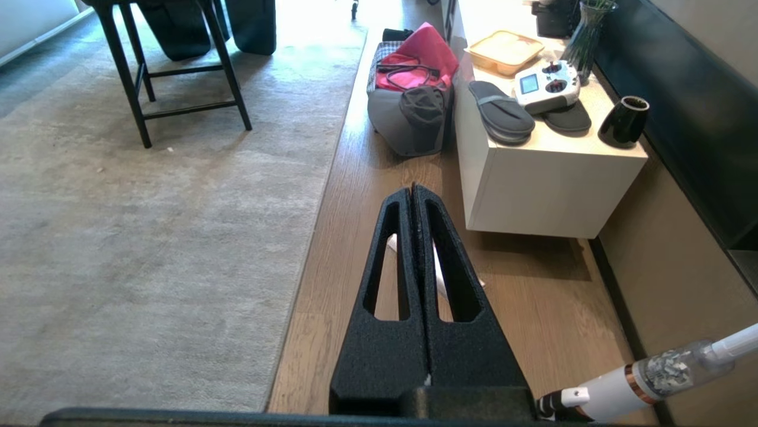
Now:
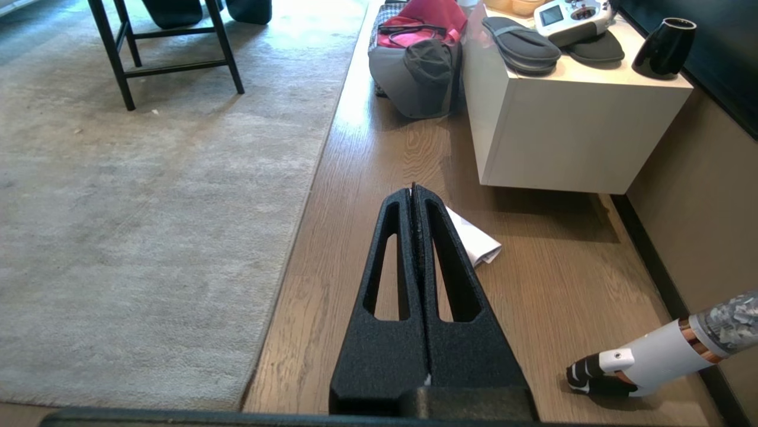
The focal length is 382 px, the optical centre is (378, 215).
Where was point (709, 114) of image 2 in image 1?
[663, 177]
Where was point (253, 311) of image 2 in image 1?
[265, 346]
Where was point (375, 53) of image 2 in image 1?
[374, 95]
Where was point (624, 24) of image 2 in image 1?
[595, 85]
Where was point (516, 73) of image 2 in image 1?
[495, 143]
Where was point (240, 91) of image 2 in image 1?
[248, 128]
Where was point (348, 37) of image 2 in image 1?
[348, 68]
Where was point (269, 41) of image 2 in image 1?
[274, 73]
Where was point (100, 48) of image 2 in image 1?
[116, 82]
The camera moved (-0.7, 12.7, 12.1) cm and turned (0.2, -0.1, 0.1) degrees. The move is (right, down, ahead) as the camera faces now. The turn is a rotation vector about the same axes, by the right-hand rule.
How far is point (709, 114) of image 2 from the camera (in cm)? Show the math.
Match in image 1: (663, 177)
Lens distortion: too large to triangulate
Estimated depth ≈ 80.6 cm
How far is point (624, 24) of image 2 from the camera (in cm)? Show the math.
Match in image 1: (595, 85)
Lens distortion: small
Corrected for the turn = (595, 85) rotated by (-0.2, 0.1, -0.1) degrees = (595, 86)
Disparity in y = 86 − 24 = 62 px
Pixels from centre = 86 − 215 = -129 px
Depth = (focal length × move down − pixels from centre × move ahead) / disparity = (382 × 12.7 − (-129) × 12.1) / 62 = (4851.4 − (-1560.9)) / 62 = 6412.3 / 62 = 103.4 cm
